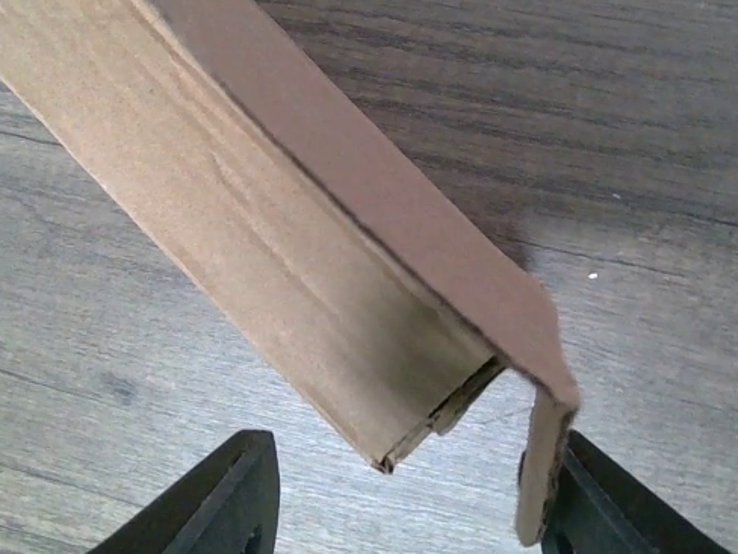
Query: So how far away from us is the spot at pixel x=158, y=532 in this picture? (in centimetres) Leave out the unit.
Result: 6.5
Query: So how far away from us is the box at x=221, y=162 in this picture? (in centimetres) Leave out the unit.
Result: 11.4
Query: So how far away from us is the spot at pixel x=661, y=58 in this picture? (in centimetres) Leave out the unit.
Result: 18.5
Query: So how far away from us is the spot at pixel x=705, y=180 in this picture? (in centimetres) Leave out the unit.
Result: 18.7
Query: So how far away from us is the spot at pixel x=463, y=103 in this picture? (in centimetres) Leave out the unit.
Result: 20.1
Query: So how far away from us is the spot at pixel x=617, y=208 in this picture? (in centimetres) Leave out the unit.
Result: 19.4
